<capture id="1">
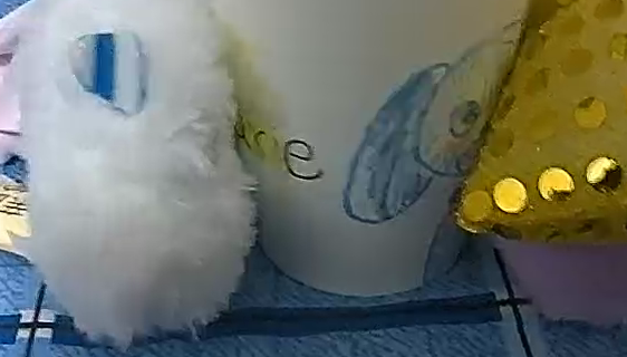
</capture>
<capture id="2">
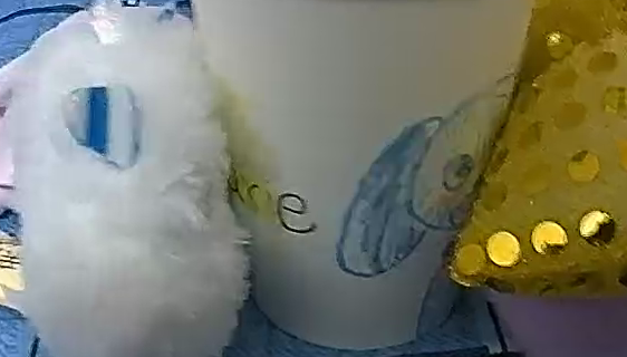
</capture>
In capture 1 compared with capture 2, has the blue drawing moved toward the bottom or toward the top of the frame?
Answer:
toward the top
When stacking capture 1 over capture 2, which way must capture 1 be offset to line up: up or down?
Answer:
down
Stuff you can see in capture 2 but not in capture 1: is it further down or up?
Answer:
up
